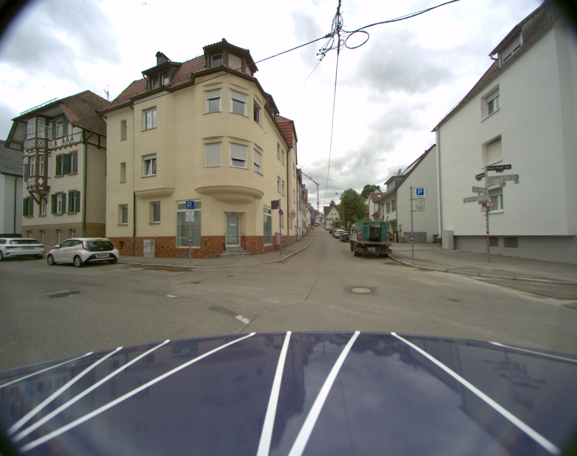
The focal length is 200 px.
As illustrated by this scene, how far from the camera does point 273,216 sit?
16194mm

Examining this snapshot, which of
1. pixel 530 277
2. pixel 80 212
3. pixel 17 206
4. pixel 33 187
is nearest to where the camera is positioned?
pixel 530 277

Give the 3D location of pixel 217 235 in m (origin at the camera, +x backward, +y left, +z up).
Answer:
(-11.73, 4.20, -0.29)

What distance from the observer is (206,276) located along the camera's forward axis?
26.8 feet

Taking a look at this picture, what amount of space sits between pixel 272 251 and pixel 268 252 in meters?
0.82

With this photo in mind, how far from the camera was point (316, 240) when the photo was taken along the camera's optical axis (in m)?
34.4

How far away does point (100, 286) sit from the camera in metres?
6.72

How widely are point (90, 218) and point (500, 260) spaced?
1095 inches

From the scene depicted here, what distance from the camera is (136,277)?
8.15 m

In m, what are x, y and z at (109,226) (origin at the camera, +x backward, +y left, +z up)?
(-14.62, 12.97, 0.31)

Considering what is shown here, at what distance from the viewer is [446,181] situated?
15.2 meters

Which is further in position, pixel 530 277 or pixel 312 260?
pixel 312 260

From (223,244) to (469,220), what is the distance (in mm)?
15444

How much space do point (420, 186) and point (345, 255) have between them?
616 inches

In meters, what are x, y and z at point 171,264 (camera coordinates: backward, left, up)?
(-10.96, 6.39, -1.87)

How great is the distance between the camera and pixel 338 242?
1166 inches

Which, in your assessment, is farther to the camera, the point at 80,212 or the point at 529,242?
the point at 80,212

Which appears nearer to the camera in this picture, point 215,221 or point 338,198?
point 215,221

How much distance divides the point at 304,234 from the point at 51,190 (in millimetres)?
39415

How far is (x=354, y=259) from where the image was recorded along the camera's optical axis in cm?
1322

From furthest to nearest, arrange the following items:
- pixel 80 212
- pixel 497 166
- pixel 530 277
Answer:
pixel 80 212
pixel 497 166
pixel 530 277

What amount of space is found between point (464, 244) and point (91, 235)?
2799 cm

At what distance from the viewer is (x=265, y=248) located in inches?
561
